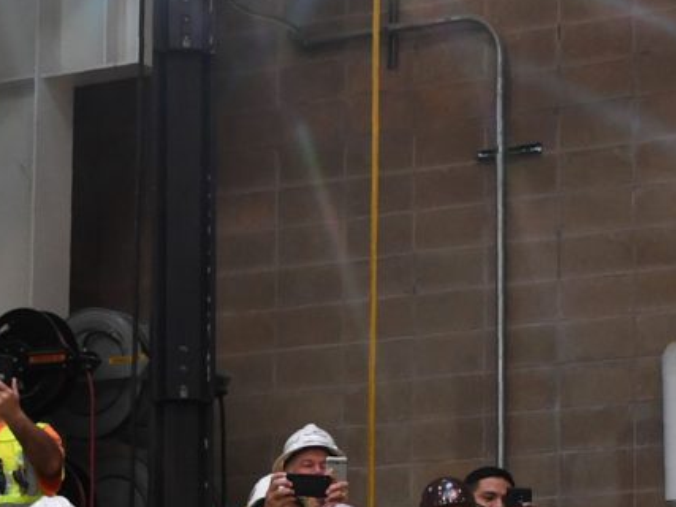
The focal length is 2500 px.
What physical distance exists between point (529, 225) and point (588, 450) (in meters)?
1.38

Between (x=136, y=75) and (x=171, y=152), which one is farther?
(x=136, y=75)

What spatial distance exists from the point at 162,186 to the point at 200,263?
1.43ft

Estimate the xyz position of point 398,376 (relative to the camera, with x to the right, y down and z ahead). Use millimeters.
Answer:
(354, 722, 14689)

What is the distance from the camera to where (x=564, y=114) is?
14391mm

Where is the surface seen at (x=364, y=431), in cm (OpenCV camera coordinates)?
(16, 105, 1473)

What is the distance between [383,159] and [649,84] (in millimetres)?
1799

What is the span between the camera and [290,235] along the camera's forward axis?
15263mm

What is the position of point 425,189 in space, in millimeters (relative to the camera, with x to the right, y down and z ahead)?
(517, -380, 14853)

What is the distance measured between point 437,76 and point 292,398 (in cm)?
211

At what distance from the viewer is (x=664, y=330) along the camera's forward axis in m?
13.8

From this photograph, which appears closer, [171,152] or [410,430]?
[171,152]

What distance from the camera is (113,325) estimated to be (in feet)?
48.4

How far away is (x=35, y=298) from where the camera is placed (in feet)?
50.4

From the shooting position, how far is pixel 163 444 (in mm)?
11743

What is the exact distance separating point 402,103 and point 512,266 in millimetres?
1311

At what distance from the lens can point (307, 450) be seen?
34.6 feet

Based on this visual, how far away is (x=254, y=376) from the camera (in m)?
15.2

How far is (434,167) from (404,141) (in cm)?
29

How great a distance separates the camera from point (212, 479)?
44.0 ft
